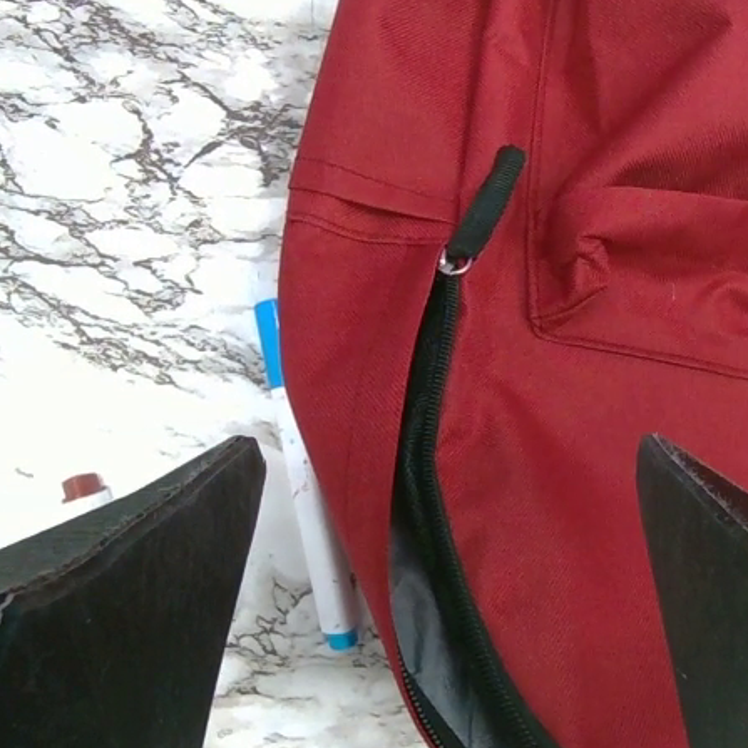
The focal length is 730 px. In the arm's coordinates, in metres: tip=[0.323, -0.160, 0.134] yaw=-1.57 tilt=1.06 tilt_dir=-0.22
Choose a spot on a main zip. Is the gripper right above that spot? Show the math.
Main zip: at (429, 452)
Spot straight below the gripper: (382, 455)
Offset right in the image ≈ 0.017 m
Offset up in the image ≈ 0.001 m
Image right, in the arm's axes = (cos(yaw), sin(yaw)) = (cos(-1.57), sin(-1.57)) = (0.001, -1.000)
Image up, in the arm's axes = (-sin(yaw), cos(yaw)) = (1.000, 0.001)
Move = offset right × image right + offset up × image up = 0.017 × (0.001, -1.000) + 0.001 × (1.000, 0.001) = (0.001, -0.017) m
Goal = tip + move = (0.323, -0.160) + (0.001, -0.017) = (0.324, -0.177) m
Length of the move = √(0.001² + (-0.017)²) = 0.017 m
Lined up (within 0.02 m)? 0.017 < 0.02, so yes
